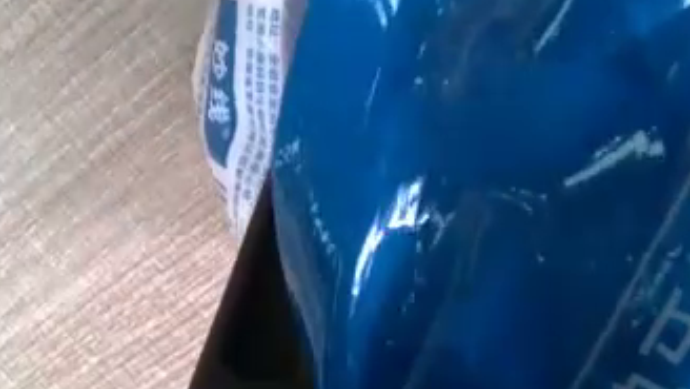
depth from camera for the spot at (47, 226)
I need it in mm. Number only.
171
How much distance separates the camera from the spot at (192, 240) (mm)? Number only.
173
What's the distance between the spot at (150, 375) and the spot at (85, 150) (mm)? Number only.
62
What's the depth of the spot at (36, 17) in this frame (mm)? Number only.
160
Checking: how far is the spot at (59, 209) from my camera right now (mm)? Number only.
170
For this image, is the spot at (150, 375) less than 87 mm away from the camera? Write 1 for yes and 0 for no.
0
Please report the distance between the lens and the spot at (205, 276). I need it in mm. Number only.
175
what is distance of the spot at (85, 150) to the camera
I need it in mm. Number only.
167
